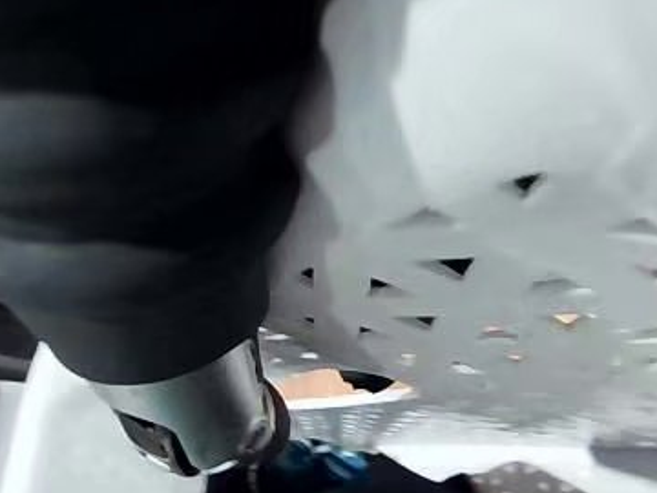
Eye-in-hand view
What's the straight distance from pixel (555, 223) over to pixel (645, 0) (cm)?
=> 3.8 cm
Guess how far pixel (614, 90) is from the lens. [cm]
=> 7.3 cm
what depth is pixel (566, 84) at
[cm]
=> 7.4 cm
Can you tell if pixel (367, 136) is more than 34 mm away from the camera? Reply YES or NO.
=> YES
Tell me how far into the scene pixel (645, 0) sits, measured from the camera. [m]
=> 0.064 m
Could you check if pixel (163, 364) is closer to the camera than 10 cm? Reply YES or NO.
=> YES
